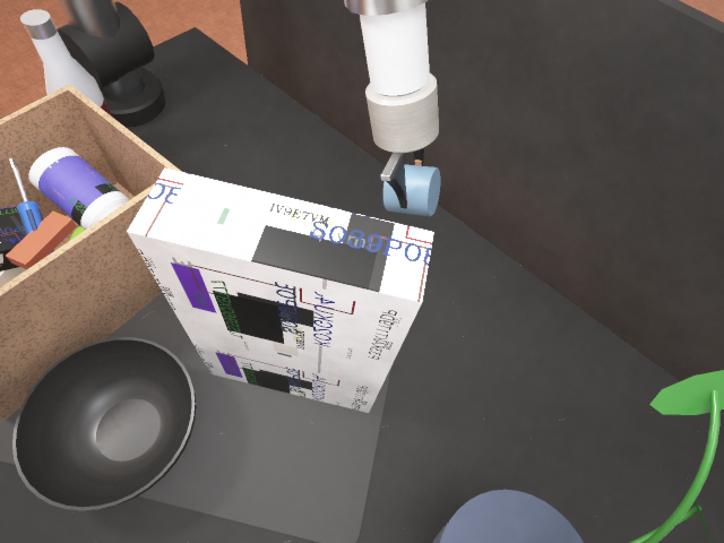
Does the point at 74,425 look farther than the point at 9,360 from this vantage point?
Yes

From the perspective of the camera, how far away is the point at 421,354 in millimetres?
612

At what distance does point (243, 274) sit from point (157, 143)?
1.763 feet

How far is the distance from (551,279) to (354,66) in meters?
0.54

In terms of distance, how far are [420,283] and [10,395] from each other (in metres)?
0.48

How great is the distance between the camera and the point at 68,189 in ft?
1.74

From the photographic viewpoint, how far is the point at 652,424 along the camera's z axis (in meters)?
0.59

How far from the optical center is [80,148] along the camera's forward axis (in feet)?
2.01

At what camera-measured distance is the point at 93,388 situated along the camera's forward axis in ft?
1.74

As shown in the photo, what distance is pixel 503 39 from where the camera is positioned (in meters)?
0.63

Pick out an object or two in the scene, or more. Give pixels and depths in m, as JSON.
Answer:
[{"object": "bottle", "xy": [75, 187], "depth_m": 0.530}, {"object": "bowl", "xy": [104, 424], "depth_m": 0.525}, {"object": "block", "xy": [42, 240], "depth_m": 0.489}, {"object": "box", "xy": [283, 285], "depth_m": 0.322}]

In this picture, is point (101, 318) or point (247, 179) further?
point (247, 179)

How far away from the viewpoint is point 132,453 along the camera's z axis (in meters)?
0.51

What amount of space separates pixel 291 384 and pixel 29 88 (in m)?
1.90

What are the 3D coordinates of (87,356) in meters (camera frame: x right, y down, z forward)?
(-0.305, 0.095, 0.513)

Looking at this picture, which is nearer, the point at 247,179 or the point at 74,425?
the point at 74,425

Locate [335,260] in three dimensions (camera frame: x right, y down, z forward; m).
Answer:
(-0.018, -0.007, 0.309)

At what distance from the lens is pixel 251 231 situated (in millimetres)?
314
